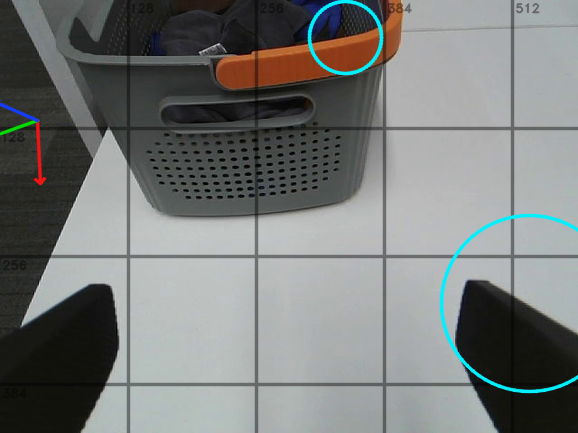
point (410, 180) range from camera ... 48 centimetres.
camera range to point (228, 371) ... 35 centimetres.
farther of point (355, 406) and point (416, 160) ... Point (416, 160).
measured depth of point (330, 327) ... 37 centimetres.
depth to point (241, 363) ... 36 centimetres.
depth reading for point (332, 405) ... 33 centimetres.
